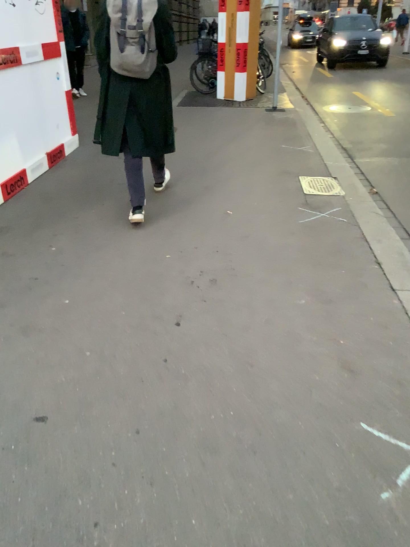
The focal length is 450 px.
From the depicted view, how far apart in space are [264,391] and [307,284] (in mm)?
970

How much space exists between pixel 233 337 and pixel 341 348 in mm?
518

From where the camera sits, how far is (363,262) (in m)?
2.95

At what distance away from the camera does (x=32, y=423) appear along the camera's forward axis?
1720mm

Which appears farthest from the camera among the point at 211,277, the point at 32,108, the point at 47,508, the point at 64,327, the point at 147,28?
the point at 32,108

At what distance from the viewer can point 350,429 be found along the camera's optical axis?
171 centimetres

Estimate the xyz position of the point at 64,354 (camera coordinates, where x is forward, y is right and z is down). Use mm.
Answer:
(2082, -644, 401)

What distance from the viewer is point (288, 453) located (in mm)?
1613

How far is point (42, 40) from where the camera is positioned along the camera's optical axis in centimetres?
450

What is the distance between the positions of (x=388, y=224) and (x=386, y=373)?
76.2 inches

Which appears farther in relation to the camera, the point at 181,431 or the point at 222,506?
the point at 181,431

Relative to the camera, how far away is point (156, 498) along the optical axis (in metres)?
1.46

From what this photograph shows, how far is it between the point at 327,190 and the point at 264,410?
9.42 feet

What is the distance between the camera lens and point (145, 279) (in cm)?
271

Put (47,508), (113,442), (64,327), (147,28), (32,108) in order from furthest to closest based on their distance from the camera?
(32,108), (147,28), (64,327), (113,442), (47,508)

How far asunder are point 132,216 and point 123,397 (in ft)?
5.72

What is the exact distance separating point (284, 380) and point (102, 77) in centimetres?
244

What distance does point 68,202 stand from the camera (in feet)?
12.7

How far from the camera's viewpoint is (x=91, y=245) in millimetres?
3131

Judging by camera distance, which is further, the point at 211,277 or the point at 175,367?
the point at 211,277

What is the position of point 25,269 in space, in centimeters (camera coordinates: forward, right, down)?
(284, -112, 1)

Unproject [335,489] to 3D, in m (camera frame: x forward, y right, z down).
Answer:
(1.49, 0.43, 0.73)

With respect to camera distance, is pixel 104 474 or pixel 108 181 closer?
pixel 104 474
